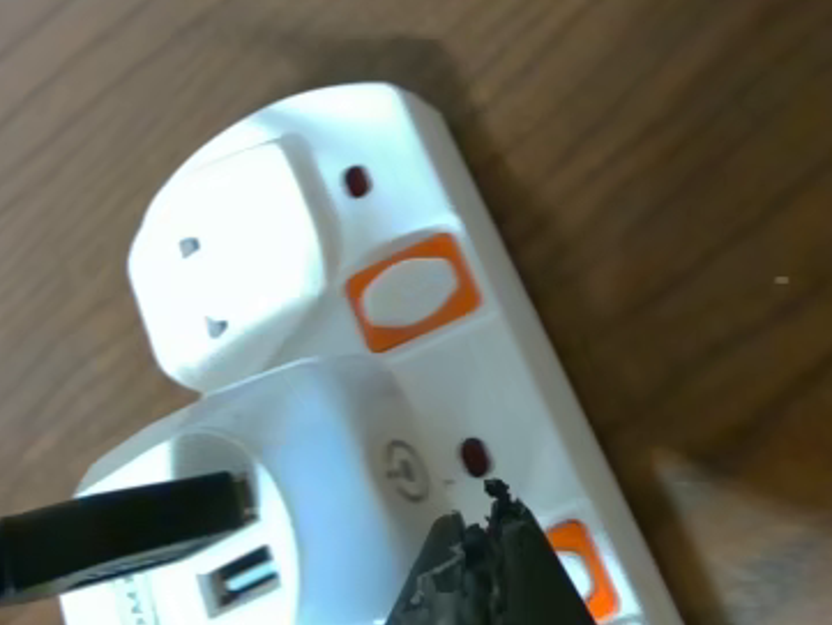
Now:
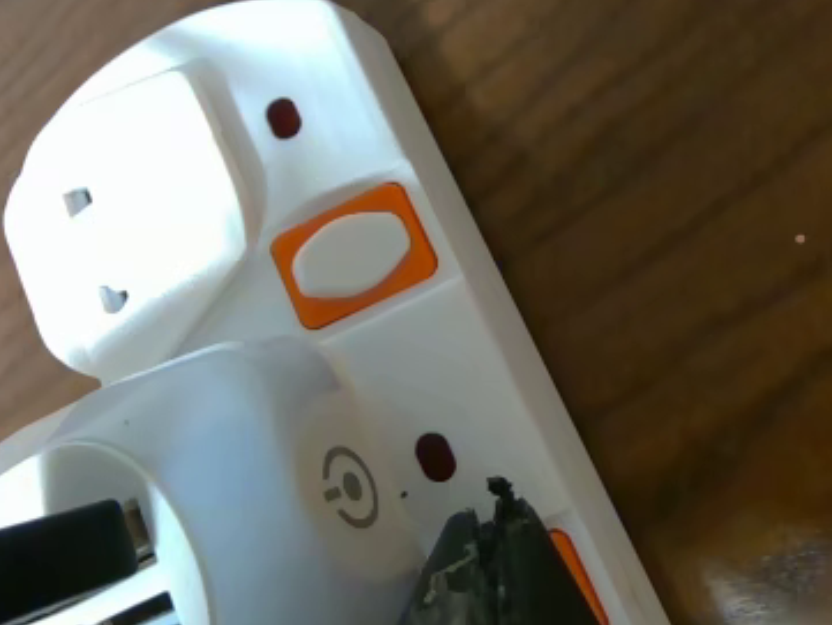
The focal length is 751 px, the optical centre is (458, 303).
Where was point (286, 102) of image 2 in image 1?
[360, 168]
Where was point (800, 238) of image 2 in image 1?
[782, 279]
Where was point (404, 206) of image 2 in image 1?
[453, 252]
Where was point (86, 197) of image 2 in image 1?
[194, 244]
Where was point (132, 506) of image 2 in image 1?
[241, 477]
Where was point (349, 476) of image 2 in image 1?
[405, 462]
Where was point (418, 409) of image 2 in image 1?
[462, 417]
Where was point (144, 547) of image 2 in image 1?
[249, 509]
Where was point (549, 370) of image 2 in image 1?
[574, 391]
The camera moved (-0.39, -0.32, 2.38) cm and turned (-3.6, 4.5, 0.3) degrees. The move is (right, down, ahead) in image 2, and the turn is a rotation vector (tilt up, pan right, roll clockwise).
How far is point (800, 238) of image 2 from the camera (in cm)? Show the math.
In image 1: (782, 279)
Lens distortion: small
With the camera's turn undone = (782, 279) rotated by (3.6, -4.5, -0.3) degrees = (715, 232)
Shift in x = 715 - 800 = -85 px
Pixels from centre = 715 - 458 = 257 px
Depth = (focal length × move right - pixels from centre × move ahead) / shift = (751 × (-0.39) - 257 × 2.38) / (-85) = (-292.89 - 611.66) / (-85) = -904.55 / (-85) = 10.6 cm
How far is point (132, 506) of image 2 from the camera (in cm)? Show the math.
In image 1: (241, 477)
Lens distortion: small
With the camera's turn undone = (241, 477) rotated by (3.6, -4.5, -0.3) degrees = (180, 433)
Shift in y = 433 - 506 = -73 px
Pixels from centre = 433 - 303 = 130 px
Depth = (focal length × move down - pixels from centre × move ahead) / shift = (751 × (-0.32) - 130 × 2.38) / (-73) = (-240.32 - 309.4) / (-73) = -549.72 / (-73) = 7.5 cm
